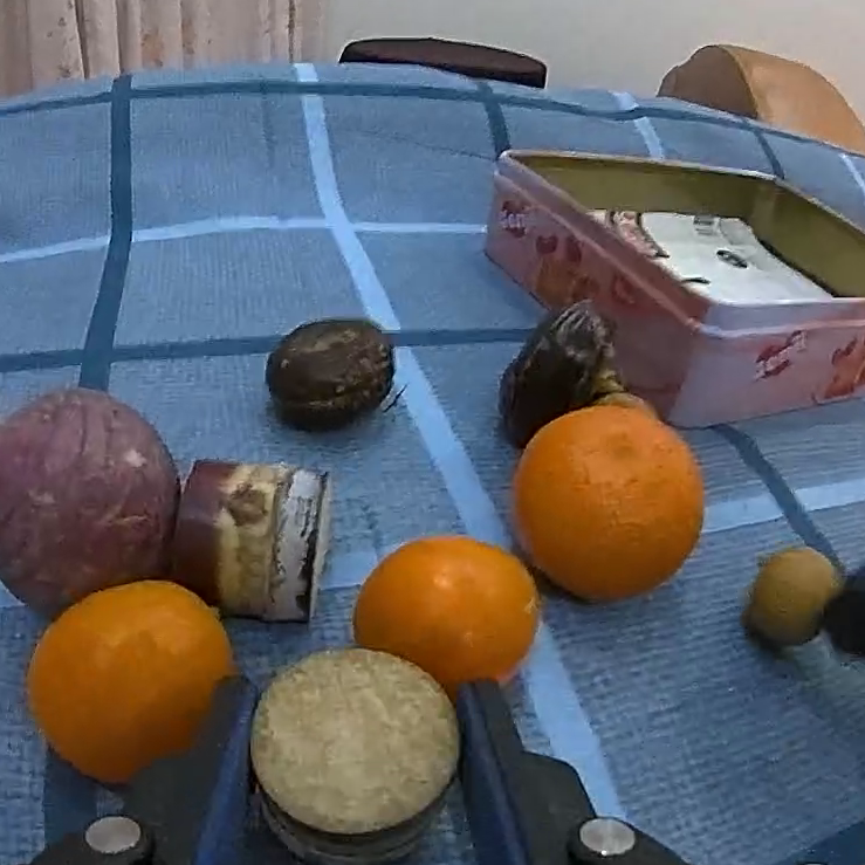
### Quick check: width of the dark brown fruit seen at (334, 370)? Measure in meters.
0.036 meters

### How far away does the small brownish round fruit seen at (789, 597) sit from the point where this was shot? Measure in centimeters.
14.9 centimeters

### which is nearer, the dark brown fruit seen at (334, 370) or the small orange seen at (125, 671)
The small orange

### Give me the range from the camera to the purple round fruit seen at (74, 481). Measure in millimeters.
131 millimeters

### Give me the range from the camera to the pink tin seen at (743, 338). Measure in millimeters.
203 millimeters

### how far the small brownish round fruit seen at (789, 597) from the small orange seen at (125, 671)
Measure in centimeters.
14.7 centimeters

